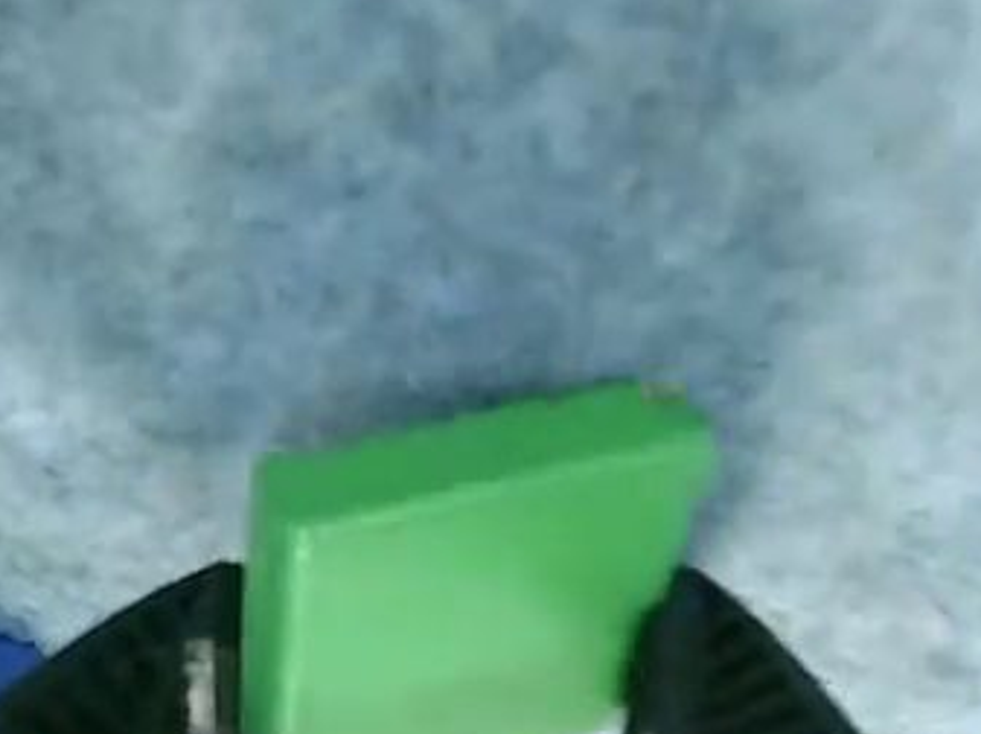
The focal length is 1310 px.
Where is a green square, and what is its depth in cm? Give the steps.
Pixel: (452, 578)
Edges: (246, 651), (679, 558)
Size in the image = sqrt((679 - 246)^2 + (651 - 558)^2) = 443 px
Physical size ≈ 3.6 cm
Distance = focal length * physical size / size in the image = 1310 * 3.6 / 443 = 10.6 cm
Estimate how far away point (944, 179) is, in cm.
8.5
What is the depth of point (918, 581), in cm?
11.1
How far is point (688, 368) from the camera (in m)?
0.102
